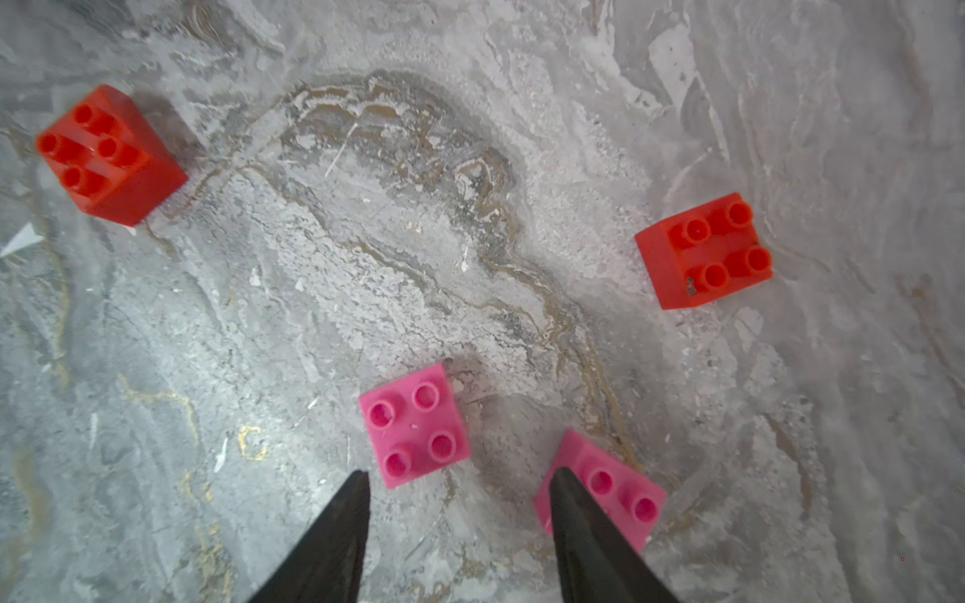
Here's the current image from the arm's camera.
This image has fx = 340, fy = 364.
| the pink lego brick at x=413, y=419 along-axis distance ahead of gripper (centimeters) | 2.7 |
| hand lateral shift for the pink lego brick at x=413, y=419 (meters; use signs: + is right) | -0.019 |
